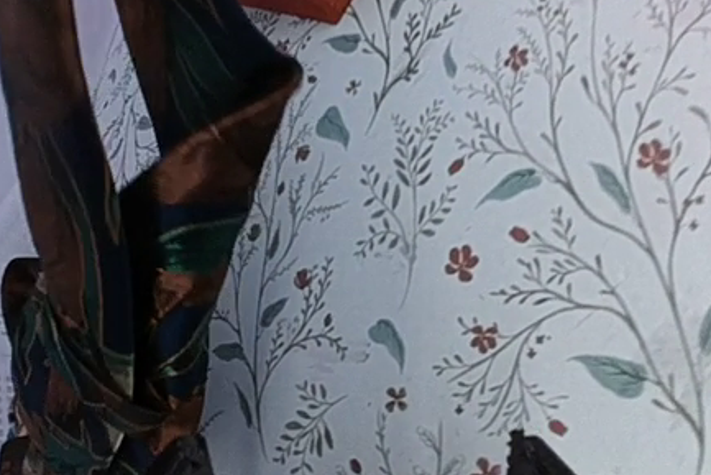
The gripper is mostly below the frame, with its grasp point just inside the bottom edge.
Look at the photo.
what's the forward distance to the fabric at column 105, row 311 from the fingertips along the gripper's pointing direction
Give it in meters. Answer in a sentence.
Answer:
Moving straight along its axis, the tool tip reaches the level of the fabric at column 105, row 311 after 0.041 meters.
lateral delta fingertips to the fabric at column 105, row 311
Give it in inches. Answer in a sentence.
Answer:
Compared with the fingertips, the fabric at column 105, row 311 sits off to the side by 2.5 inches left.
